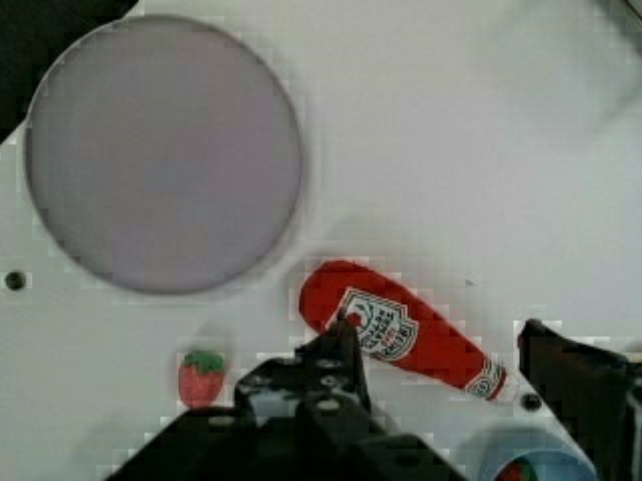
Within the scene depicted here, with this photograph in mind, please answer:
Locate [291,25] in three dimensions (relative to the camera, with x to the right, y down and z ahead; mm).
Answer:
(-25, -189, 541)

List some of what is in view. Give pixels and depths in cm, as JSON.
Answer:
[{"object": "white desk", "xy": [510, 181], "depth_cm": 55.5}]

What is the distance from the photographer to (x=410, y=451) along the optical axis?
8.8 centimetres

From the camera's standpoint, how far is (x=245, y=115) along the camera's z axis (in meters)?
0.520

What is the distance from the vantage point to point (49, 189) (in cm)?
50.8

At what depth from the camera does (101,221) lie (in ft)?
1.681

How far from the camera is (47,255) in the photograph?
537 millimetres

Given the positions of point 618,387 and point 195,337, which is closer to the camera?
point 618,387

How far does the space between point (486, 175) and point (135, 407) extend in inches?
14.62

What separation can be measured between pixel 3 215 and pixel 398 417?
38.7 centimetres

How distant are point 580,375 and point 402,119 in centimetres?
42.6

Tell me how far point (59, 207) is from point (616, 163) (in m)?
0.485

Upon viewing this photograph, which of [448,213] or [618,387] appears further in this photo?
[448,213]

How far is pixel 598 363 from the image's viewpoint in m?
0.141

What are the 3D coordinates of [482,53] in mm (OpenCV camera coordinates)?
(145, -169, 555)

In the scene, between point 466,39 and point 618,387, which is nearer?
point 618,387

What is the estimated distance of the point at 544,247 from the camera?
55.6 cm

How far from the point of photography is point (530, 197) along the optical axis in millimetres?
556
